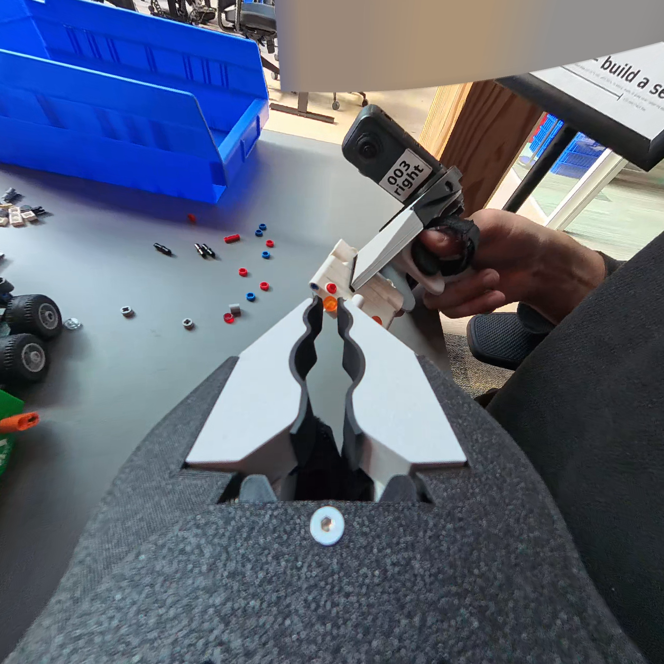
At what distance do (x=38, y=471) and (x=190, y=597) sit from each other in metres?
0.18

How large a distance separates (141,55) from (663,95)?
0.63 meters

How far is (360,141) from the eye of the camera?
9.31 inches

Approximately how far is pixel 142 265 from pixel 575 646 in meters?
0.31

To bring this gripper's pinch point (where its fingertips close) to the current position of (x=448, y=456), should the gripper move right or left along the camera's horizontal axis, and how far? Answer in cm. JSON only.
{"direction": "right", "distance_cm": 2.7}

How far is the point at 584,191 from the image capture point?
173.6 centimetres

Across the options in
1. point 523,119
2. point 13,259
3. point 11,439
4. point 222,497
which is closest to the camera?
point 222,497

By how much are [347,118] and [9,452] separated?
10.381 feet

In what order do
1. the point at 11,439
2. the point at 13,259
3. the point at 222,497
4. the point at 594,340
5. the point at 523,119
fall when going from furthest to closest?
1. the point at 523,119
2. the point at 13,259
3. the point at 594,340
4. the point at 11,439
5. the point at 222,497

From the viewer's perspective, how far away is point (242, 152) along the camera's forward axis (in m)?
0.32

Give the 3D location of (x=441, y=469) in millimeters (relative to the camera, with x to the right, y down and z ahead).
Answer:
(25, 31, 64)

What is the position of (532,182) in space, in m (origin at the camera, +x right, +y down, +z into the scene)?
(0.331, -0.247, 0.461)

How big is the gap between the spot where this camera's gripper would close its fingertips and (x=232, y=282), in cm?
13.7

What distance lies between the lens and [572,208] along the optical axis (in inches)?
71.62

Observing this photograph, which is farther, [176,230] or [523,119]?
[523,119]

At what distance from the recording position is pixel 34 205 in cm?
26.6

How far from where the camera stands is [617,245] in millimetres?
1967

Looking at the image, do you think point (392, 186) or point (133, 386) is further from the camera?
point (392, 186)

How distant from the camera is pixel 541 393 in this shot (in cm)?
21.4

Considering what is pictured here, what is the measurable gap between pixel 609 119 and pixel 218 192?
495mm

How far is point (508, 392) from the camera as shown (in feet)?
0.81

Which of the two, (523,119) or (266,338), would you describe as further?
(523,119)

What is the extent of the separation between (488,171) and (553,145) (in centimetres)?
19.5

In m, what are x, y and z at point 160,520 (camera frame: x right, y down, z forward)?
(-0.033, 0.036, 0.054)

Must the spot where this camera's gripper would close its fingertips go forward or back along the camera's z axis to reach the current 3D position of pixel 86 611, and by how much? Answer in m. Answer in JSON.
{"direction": "back", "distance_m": 0.111}

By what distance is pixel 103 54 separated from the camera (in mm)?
357

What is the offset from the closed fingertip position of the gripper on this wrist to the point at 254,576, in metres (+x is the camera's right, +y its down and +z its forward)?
(-0.012, 0.053, -0.109)
